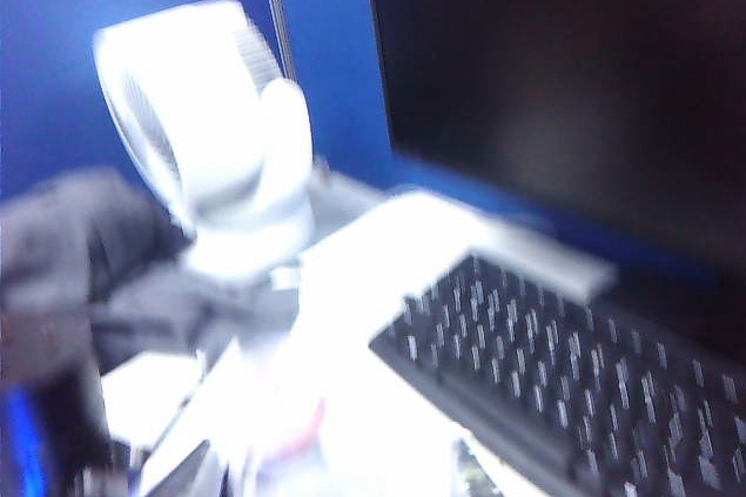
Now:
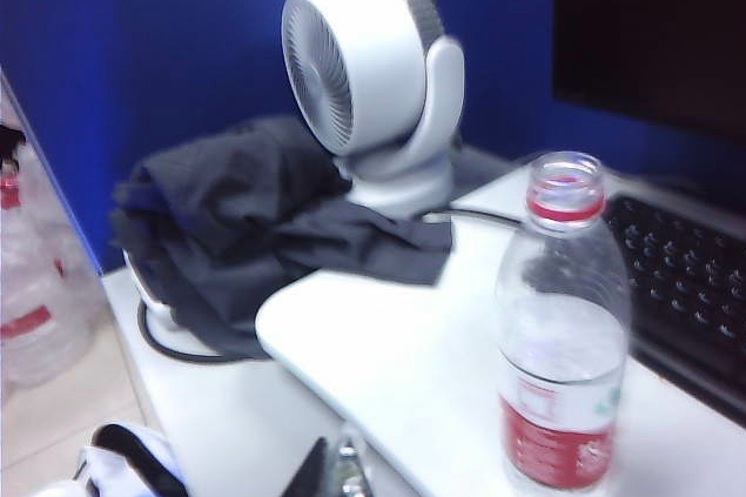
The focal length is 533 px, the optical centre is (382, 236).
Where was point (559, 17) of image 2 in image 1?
[383, 68]
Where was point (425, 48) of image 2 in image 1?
[259, 93]
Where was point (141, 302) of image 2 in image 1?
out of view
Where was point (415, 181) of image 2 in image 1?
[268, 231]
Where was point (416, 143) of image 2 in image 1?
[262, 192]
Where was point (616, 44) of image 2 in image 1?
[439, 100]
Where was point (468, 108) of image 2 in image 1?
[331, 139]
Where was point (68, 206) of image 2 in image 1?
out of view
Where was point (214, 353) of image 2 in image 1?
hidden
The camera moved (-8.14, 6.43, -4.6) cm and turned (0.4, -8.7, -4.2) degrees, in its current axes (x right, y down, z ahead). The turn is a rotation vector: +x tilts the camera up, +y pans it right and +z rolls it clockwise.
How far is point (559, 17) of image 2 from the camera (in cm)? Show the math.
Match in image 1: (383, 68)
Lens distortion: small
Corrected for the turn = (383, 68) rotated by (-0.4, 8.7, 4.2) degrees = (477, 73)
Disparity in x = 477 - 559 = -82 px
Pixels from centre = 477 - 382 = 95 px
Depth = (focal length × move right - pixels from centre × move ahead) / disparity = (533 × (-8.14) - 95 × (-4.6)) / (-82) = (-4338.62 - (-437)) / (-82) = -3901.62 / (-82) = 47.6 cm
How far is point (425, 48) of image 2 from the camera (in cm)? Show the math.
Match in image 1: (259, 93)
Lens distortion: small
Corrected for the turn = (259, 93) rotated by (-0.4, 8.7, 4.2) degrees = (352, 95)
Disparity in x = 352 - 425 = -73 px
Pixels from centre = 352 - 382 = -30 px
Depth = (focal length × move right - pixels from centre × move ahead) / disparity = (533 × (-8.14) - (-30) × (-4.6)) / (-73) = (-4338.62 - 138) / (-73) = -4476.62 / (-73) = 61.3 cm
